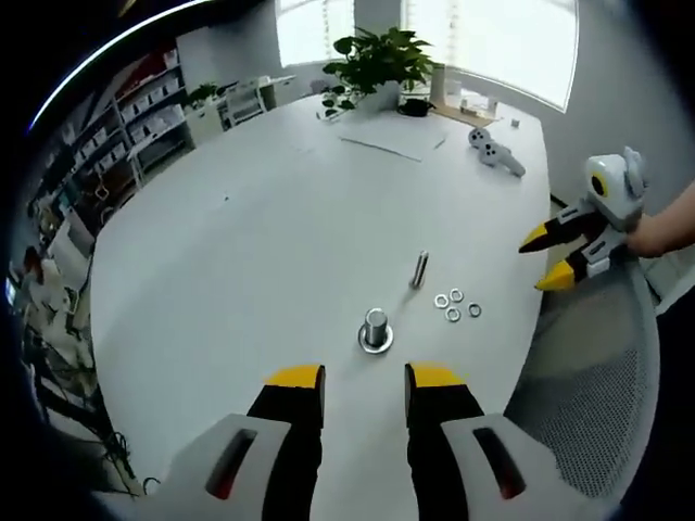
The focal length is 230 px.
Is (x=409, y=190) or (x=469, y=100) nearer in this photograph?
(x=409, y=190)

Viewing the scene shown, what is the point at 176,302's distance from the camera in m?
0.270

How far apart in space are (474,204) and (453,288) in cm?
19.6

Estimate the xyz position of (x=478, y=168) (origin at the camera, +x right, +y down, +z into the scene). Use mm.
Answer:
(282, -227, 465)

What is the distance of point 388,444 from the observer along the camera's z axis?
17.3 centimetres

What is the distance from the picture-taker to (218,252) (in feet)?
1.075

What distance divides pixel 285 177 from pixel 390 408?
45.7 centimetres

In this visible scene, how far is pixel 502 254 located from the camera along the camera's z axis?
1.012ft

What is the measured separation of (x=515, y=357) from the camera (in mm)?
214

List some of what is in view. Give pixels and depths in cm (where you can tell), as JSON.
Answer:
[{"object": "grey mesh chair", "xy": [588, 402]}, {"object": "game controller", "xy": [494, 151], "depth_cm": 45.4}, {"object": "round white table", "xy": [249, 249], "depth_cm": 32.9}, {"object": "thinner threaded stud", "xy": [419, 269], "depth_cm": 25.1}, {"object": "potted plant", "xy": [380, 61]}]

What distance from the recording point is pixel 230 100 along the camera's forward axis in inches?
75.33

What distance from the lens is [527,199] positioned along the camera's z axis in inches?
15.77

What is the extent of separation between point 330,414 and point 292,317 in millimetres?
121

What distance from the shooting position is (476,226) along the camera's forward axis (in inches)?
13.61

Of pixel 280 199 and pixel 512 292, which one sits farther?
pixel 280 199

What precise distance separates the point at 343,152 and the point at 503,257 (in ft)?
1.376

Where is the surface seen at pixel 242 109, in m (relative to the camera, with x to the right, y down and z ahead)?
(-1.462, -1.909, 2.077)

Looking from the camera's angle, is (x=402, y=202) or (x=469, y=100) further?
(x=469, y=100)
